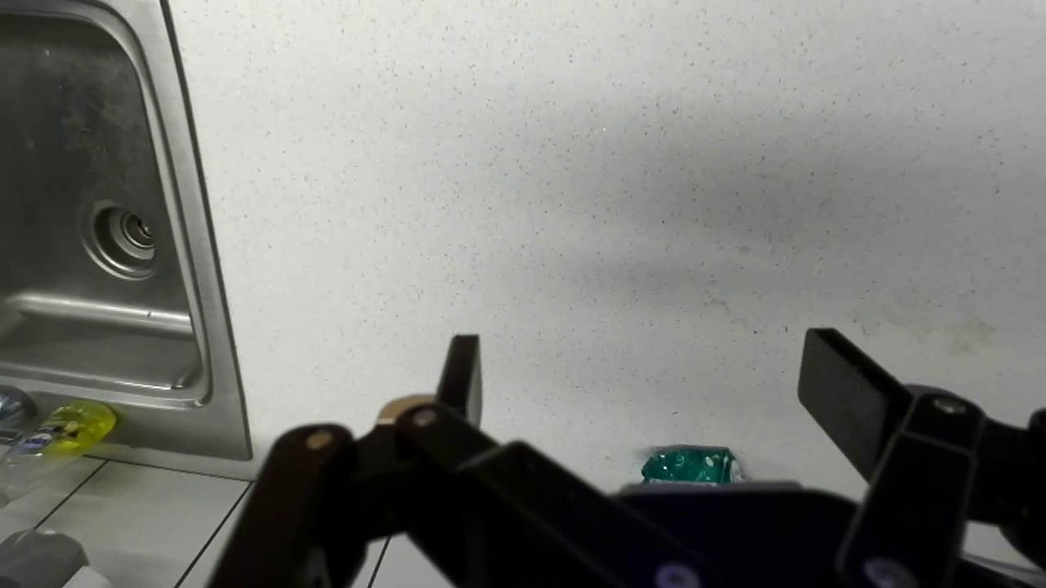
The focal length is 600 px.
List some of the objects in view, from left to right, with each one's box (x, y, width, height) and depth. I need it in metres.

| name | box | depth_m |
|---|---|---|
| stainless steel sink | [0, 0, 251, 459] | 0.824 |
| clear bottle yellow liquid | [0, 400, 116, 107] | 0.722 |
| green foil packet | [641, 446, 104, 39] | 0.658 |

